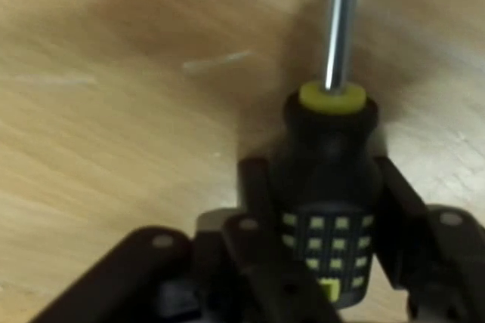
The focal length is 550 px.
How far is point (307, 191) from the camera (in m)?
0.14
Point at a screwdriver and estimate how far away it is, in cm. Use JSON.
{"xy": [325, 173], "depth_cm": 13.9}
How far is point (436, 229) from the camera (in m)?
0.12
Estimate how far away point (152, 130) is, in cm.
16.2
